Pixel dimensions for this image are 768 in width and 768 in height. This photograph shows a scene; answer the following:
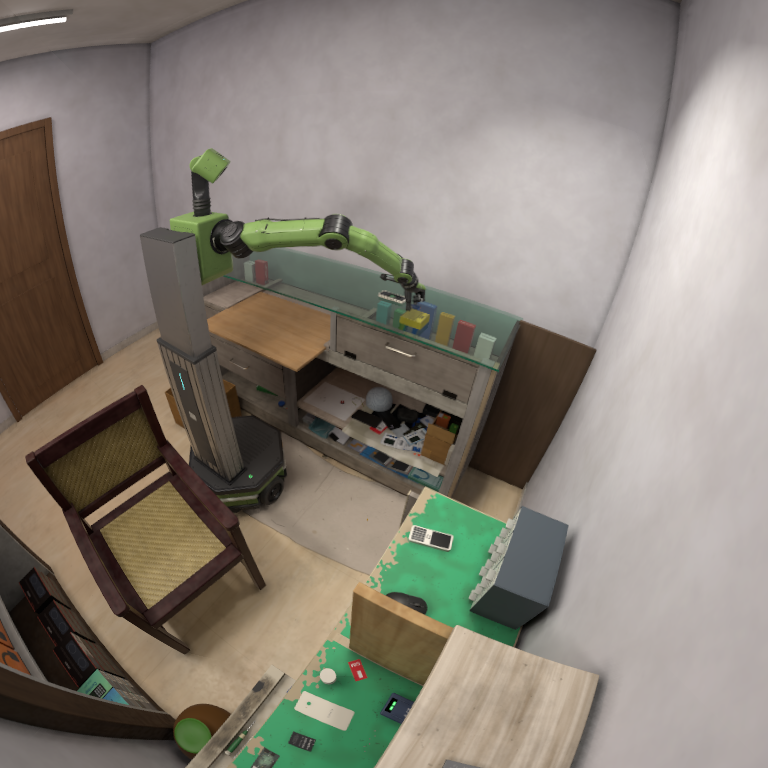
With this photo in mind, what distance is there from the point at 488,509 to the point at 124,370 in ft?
9.516

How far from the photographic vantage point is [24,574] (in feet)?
3.391

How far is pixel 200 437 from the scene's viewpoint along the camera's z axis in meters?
1.515

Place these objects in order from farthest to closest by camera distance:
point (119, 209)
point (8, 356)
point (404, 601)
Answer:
1. point (119, 209)
2. point (8, 356)
3. point (404, 601)

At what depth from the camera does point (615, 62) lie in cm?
84.3

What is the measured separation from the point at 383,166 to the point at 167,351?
1.269 meters

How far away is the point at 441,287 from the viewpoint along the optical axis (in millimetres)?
1782

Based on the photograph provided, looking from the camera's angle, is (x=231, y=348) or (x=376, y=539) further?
(x=231, y=348)

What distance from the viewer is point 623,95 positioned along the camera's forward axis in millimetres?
910

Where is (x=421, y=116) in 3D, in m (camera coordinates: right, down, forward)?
(0.166, -1.183, 1.352)

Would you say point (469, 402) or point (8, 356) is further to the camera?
point (8, 356)

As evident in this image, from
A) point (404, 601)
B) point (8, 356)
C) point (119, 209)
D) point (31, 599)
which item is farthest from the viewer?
point (119, 209)

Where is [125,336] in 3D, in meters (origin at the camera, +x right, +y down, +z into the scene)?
(-2.317, -0.426, 2.774)

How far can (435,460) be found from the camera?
1786 millimetres

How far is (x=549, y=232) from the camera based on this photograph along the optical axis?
1.384m

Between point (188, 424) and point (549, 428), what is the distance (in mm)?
1742

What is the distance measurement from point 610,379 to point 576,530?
522mm

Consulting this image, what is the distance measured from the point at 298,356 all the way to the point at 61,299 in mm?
2213

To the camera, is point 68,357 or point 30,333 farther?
point 68,357

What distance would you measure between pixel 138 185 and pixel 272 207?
147.6cm

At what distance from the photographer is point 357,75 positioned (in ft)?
4.414

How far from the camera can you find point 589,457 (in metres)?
0.966

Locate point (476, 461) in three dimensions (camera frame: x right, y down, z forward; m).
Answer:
(0.546, 0.458, 2.128)
